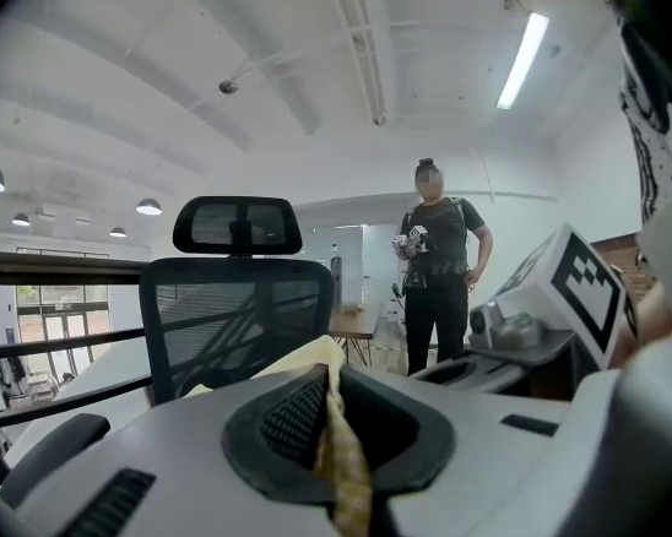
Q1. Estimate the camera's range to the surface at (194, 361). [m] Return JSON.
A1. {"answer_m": 0.353}

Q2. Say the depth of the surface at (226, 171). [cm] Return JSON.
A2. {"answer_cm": 343.0}

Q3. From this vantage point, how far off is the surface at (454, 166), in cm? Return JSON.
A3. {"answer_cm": 218.7}

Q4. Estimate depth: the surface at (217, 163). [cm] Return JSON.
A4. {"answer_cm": 336.5}

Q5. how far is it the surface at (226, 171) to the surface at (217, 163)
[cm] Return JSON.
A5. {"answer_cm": 29.9}

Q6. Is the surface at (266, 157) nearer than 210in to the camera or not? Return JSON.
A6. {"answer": true}

